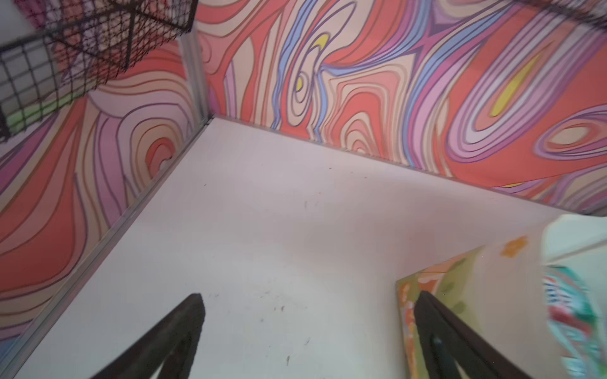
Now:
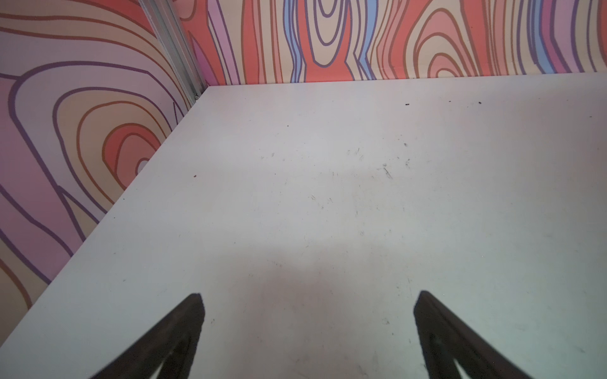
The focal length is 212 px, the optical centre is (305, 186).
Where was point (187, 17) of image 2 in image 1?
[211, 73]
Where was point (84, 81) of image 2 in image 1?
[147, 115]
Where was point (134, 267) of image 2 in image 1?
[173, 227]
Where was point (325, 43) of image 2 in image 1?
[296, 115]
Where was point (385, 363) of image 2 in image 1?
[279, 279]
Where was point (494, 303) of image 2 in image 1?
[324, 266]
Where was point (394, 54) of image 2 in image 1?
[334, 132]
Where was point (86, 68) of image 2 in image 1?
[150, 107]
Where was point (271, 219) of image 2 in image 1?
[244, 217]
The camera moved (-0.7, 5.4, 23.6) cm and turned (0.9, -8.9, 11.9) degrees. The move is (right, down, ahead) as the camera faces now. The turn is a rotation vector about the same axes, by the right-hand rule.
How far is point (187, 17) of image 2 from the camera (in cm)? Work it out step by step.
In image 1: (211, 73)
Lens distortion: small, but non-square pixels can throw off triangulation
Depth by eye ≈ 37.5 cm
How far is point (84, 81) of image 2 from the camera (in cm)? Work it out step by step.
In image 1: (147, 115)
Lens distortion: small, but non-square pixels can throw off triangulation
Depth by eye ≈ 26.6 cm
